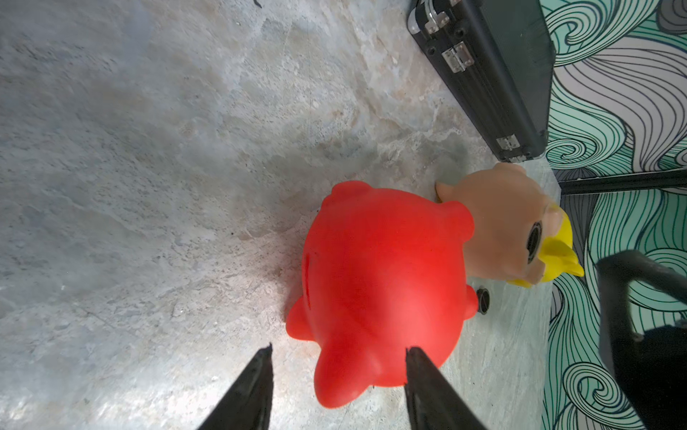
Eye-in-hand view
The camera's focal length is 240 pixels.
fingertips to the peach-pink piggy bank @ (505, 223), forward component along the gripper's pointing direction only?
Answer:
About 144 millimeters.
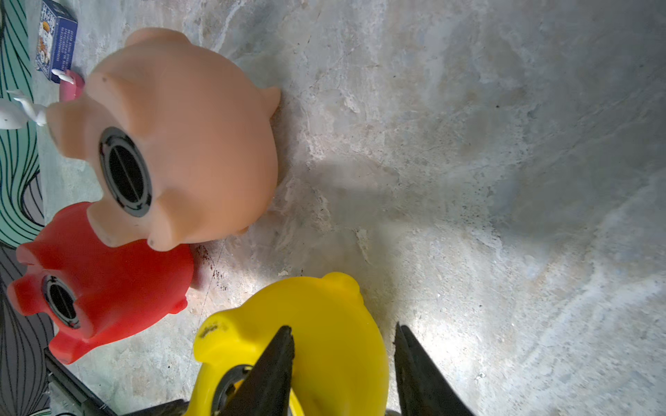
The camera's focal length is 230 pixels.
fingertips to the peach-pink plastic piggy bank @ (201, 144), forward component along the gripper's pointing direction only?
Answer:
About 52 millimeters.
